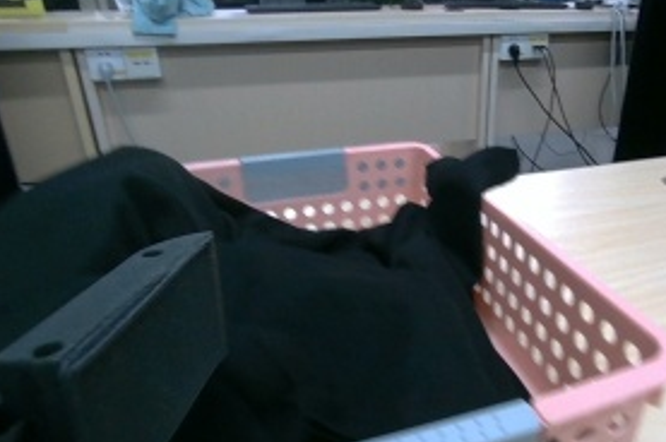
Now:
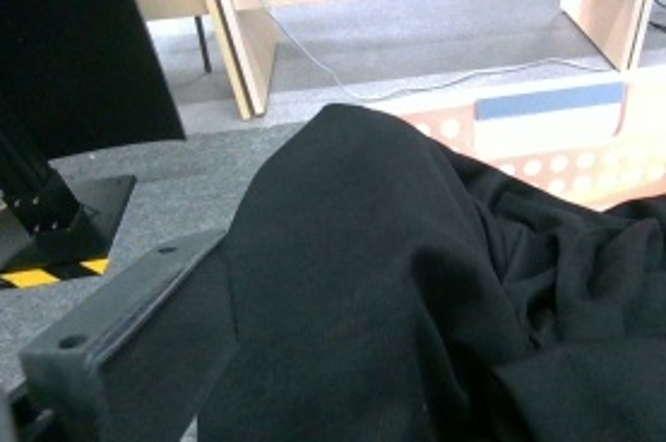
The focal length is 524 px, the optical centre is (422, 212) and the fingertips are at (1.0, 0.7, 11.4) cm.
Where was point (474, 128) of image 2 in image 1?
[243, 182]
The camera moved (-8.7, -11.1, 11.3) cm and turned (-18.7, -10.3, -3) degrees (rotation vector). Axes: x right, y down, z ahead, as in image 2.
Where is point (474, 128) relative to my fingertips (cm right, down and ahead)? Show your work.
Match in image 1: (243, 182)
Lens distortion: small
Without the rotation = (243, 182) rotated by (18.7, 10.3, 3) degrees = (341, -2)
Shift in x = 341 - 474 = -133 px
Pixels from centre = 341 - 422 = -81 px
Depth = (focal length * move right - pixels from centre * move ahead) / shift = (524 * (-8.7) - (-81) * 11.3) / (-133) = (-4558.8 - (-915.3)) / (-133) = -3643.5 / (-133) = 27.4 cm
Right of the camera = (x - centre x) * depth / focal length = (474 - 422) * 27.4 / 524 = 2.7 cm
Down from the camera = (y - centre y) * depth / focal length = (128 - 212) * 27.4 / 524 = -4.4 cm
Offset = (right, down, depth) - fingertips = (2.7, -4.4, 27.4) - (1.0, 0.7, 11.4) = (1.7, -5.1, 16.0) cm
Would closing now pinch that exact spot? no
